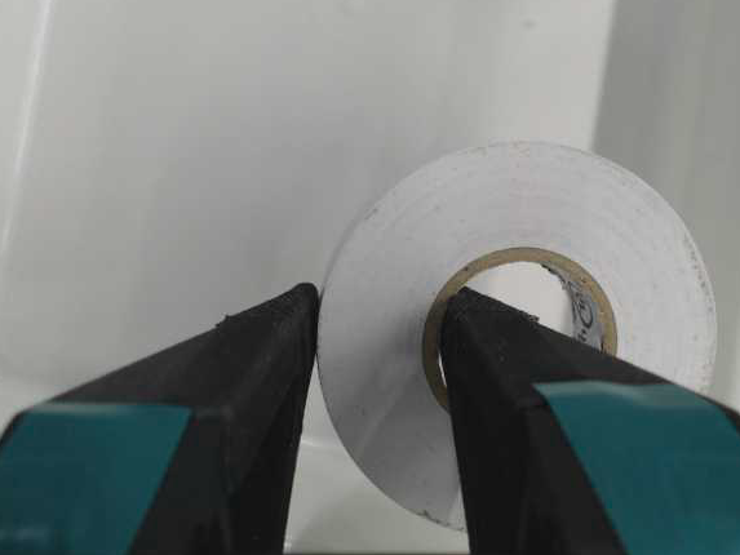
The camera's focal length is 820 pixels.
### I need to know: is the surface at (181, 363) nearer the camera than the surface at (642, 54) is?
Yes.

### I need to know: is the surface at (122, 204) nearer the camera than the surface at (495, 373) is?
No.

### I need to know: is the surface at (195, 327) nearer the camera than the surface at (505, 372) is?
No.

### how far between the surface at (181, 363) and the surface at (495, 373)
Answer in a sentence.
My estimate is 0.041 m.

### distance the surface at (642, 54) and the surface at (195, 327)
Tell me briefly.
Approximately 0.140 m.

